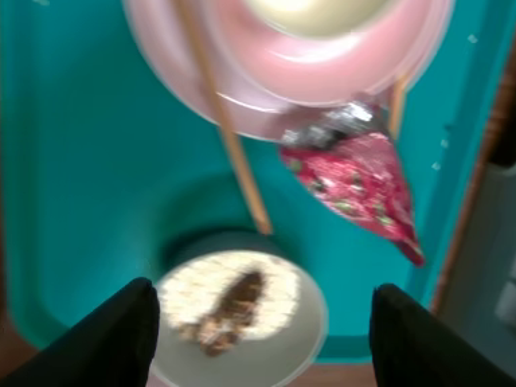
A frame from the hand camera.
### Figure out the distance from the fingertips to the pink plate located at (262, 112). In inches, please. Roughly is fine.
7 inches

### Figure out the distance from the fingertips to the pink bowl located at (311, 71). In inches, please. Roughly is fine.
6 inches

